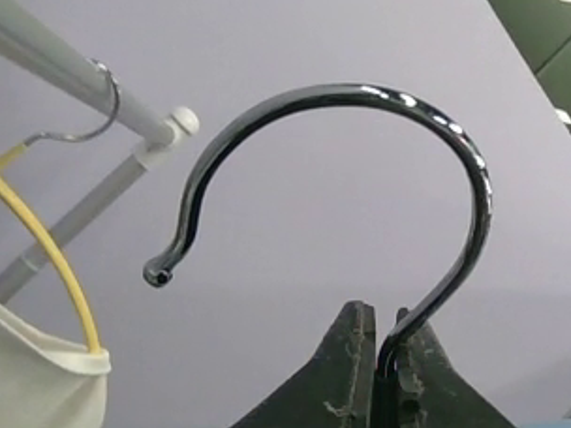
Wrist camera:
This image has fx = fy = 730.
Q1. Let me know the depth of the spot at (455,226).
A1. around 96.5 centimetres

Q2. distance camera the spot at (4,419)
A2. around 48.5 centimetres

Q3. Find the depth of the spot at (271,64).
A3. around 82.0 centimetres

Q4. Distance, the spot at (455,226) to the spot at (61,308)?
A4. around 49.3 centimetres

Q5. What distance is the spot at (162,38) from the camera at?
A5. around 77.7 centimetres

